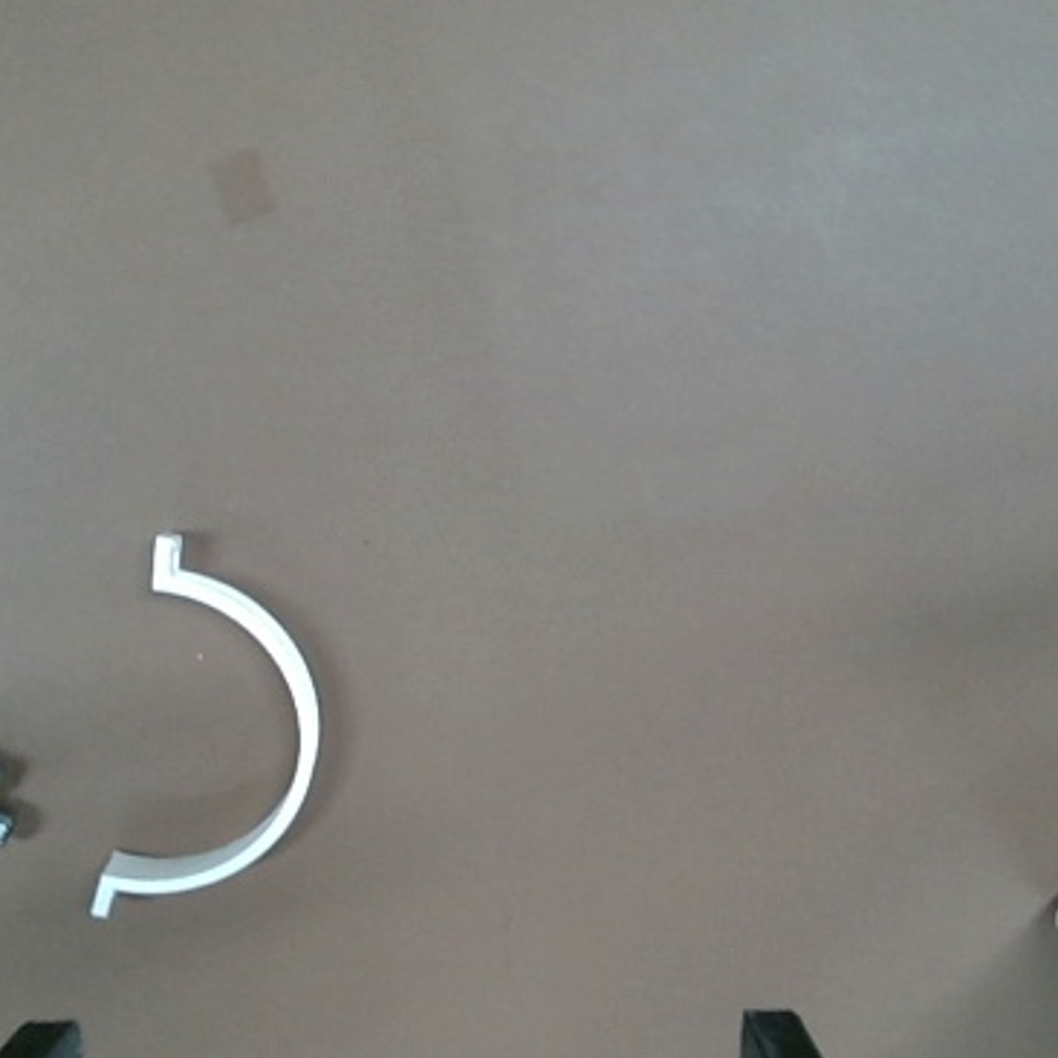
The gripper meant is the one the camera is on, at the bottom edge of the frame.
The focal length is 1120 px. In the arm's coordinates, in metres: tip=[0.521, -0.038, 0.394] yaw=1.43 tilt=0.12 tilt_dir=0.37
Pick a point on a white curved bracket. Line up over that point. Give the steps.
White curved bracket: at (128, 874)
Going straight down, the gripper lands at: (422, 596)
Error right in the image ≈ -0.149 m
Error up in the image ≈ -0.132 m
Image right, in the arm's axes = (cos(yaw), sin(yaw)) = (cos(1.43), sin(1.43)) = (0.140, 0.990)
Image up, in the arm's axes = (-sin(yaw), cos(yaw)) = (-0.990, 0.140)
Move = error right × image right + error up × image up = -0.149 × (0.140, 0.990) + (-0.132) × (-0.990, 0.140) = (0.110, -0.166) m
New position = tip + move = (0.521, -0.038) + (0.110, -0.166) = (0.631, -0.204) m
Length of the move = √(0.110² + (-0.166)²) = 0.199 m
Already lined up (within 0.02 m)? 0.199 ≥ 0.02, so no
